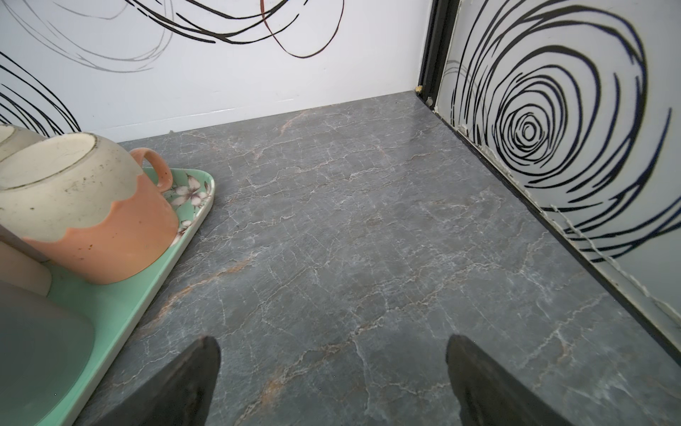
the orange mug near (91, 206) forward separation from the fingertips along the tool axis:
9.5 centimeters
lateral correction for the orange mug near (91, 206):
left
